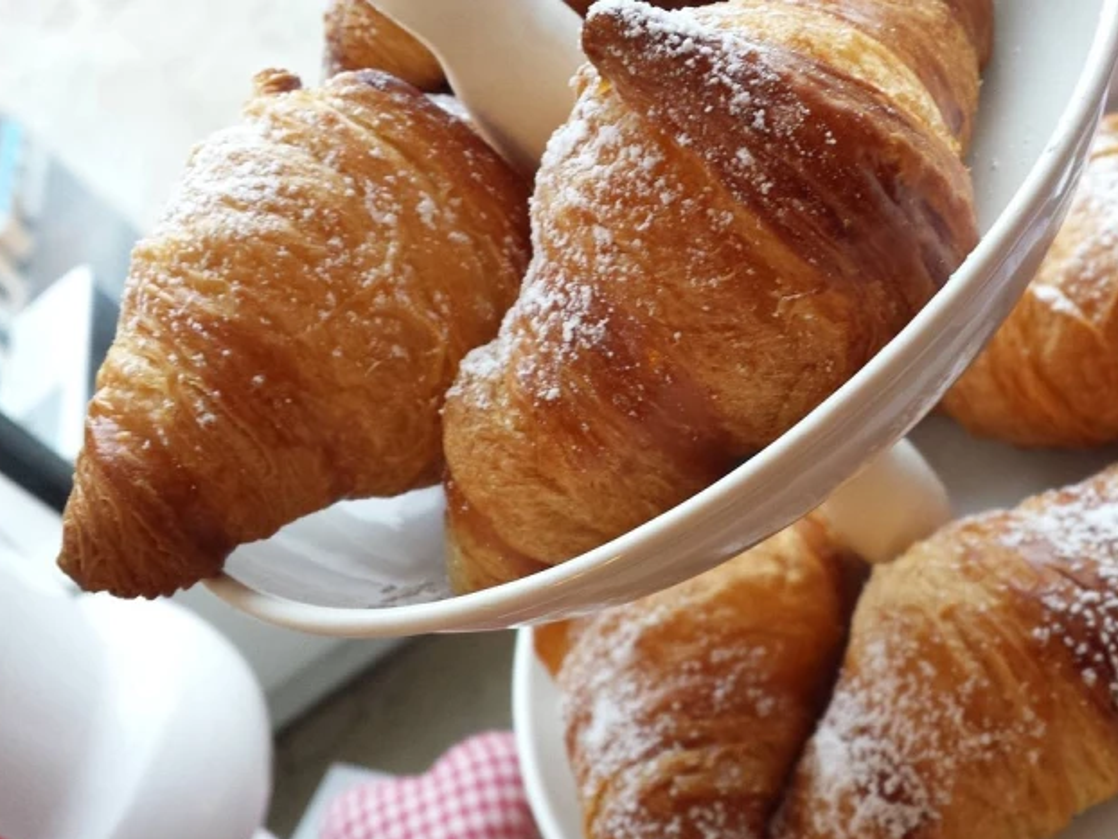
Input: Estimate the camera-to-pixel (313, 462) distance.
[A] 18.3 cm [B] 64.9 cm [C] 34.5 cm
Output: C
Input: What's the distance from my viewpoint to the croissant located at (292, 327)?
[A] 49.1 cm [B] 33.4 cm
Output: B
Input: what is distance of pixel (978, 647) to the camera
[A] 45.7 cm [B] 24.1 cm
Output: A
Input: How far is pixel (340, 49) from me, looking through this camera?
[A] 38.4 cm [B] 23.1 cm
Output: A
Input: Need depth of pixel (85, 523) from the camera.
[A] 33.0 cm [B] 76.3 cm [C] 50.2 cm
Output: A
